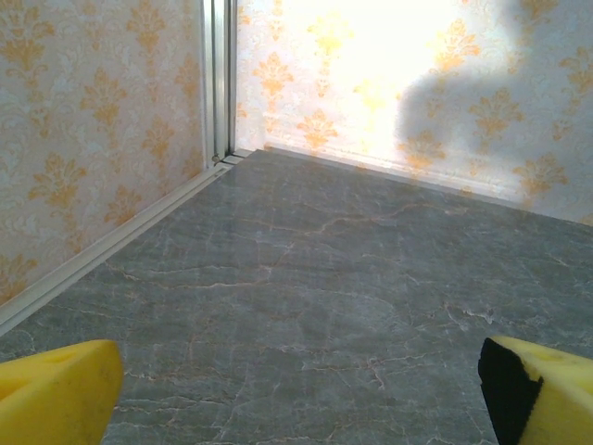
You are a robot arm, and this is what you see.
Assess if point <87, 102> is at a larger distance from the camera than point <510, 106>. no
